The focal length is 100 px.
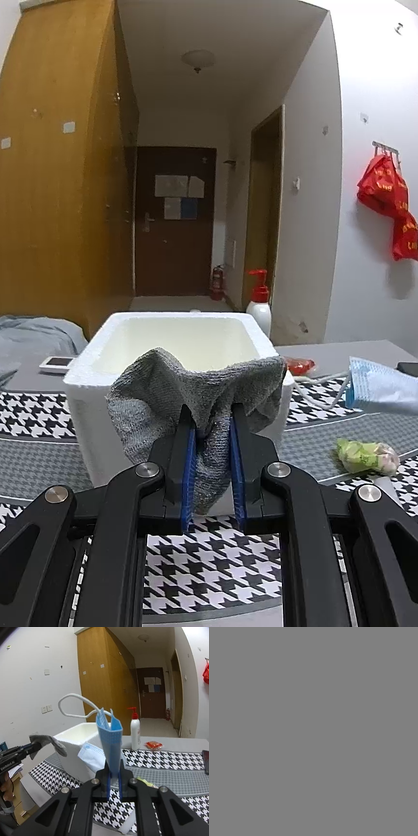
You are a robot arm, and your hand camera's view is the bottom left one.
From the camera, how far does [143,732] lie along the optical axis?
2.451 metres

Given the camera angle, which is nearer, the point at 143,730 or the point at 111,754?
the point at 111,754

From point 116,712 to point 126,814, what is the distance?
155.6 centimetres

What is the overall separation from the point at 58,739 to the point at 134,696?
10.049 ft

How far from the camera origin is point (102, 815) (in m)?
0.183

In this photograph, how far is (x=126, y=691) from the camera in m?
2.100

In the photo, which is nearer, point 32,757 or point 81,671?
point 32,757

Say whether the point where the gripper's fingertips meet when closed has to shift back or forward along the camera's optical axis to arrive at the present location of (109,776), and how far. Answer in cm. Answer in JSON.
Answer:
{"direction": "back", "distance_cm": 4.3}

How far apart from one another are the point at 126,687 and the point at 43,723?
1.854 m

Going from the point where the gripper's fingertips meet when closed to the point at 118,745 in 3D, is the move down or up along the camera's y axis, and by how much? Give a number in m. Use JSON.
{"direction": "up", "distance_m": 0.032}

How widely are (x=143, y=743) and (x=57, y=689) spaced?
135.4 centimetres

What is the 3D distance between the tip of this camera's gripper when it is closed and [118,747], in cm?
6.3

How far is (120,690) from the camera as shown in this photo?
1817 millimetres

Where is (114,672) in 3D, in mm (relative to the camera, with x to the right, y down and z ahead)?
(149, -1030, 1492)

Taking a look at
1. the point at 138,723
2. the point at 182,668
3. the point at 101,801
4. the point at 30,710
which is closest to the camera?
the point at 101,801

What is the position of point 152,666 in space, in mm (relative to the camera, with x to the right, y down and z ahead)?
(1744, -2506, 2816)

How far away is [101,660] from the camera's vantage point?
1292 mm

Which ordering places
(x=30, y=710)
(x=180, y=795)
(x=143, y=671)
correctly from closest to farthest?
(x=180, y=795)
(x=30, y=710)
(x=143, y=671)

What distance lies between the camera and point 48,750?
46.30 inches

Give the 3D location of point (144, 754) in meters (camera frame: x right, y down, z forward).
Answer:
(0.173, 0.103, 0.400)

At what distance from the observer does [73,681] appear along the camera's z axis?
1.469 m

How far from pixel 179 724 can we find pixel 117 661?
2288 millimetres

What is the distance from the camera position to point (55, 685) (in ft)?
3.894

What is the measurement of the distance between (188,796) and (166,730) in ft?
8.777

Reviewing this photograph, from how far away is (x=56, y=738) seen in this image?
0.990ft

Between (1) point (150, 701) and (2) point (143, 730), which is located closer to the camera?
(2) point (143, 730)

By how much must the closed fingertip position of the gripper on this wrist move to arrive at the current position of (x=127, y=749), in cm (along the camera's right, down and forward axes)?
(10.0, 4.5, 34.4)
